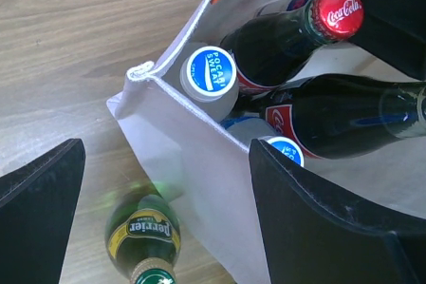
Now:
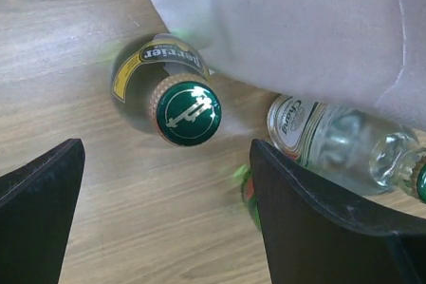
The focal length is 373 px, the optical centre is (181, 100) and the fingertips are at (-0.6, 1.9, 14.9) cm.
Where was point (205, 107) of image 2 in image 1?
out of view
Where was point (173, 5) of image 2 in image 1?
[154, 165]
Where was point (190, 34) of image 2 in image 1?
[167, 186]
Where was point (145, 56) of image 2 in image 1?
[130, 229]
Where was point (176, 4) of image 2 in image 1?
[157, 165]
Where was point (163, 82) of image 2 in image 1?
[139, 266]
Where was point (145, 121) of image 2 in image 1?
[130, 280]
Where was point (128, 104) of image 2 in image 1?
[118, 263]
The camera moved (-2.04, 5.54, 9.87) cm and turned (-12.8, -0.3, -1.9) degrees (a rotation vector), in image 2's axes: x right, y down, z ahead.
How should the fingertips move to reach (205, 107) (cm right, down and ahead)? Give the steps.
Match in image 1: out of view, so can't triangulate
Estimated depth ≈ 13.9 cm
Right of the camera = (x − centre x) × depth / focal length = (205 − 181) × 13.9 / 373 = 0.9 cm
Down from the camera = (y − centre y) × depth / focal length = (107 − 100) × 13.9 / 373 = 0.3 cm
Offset = (right, down, depth) − fingertips = (0.9, 0.3, 13.9) − (-0.6, 1.9, 14.9) = (1.5, -1.6, -1.0) cm
Between the fingers? maybe
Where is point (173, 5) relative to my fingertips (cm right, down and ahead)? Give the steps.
Match in image 1: (154, 165)
Lens distortion: small
With the camera's turn undone = (154, 165) rotated by (12.8, 0.3, 1.9) degrees = (156, 80)
Parallax in y = 80 − 5 = 75 px
Pixels from centre = 80 − 100 = -20 px
Depth = (focal length × move down − pixels from centre × move ahead) / parallax = (373 × 5.54 − (-20) × 9.87) / 75 = (2066.42 − (-197.4)) / 75 = 2263.82 / 75 = 30.2 cm
Right of the camera = (x − centre x) × depth / focal length = (173 − 181) × 30.2 / 373 = -0.6 cm
Down from the camera = (y − centre y) × depth / focal length = (5 − 100) × 30.2 / 373 = -7.7 cm
Offset = (right, down, depth) − fingertips = (-0.6, -7.7, 30.2) − (-0.6, 1.9, 14.9) = (0.0, -9.6, 15.3) cm
Between the fingers? no
